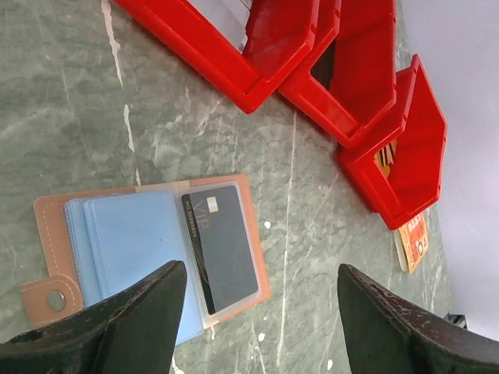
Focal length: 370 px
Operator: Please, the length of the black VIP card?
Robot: 84 millimetres
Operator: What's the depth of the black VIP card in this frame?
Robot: 270 millimetres
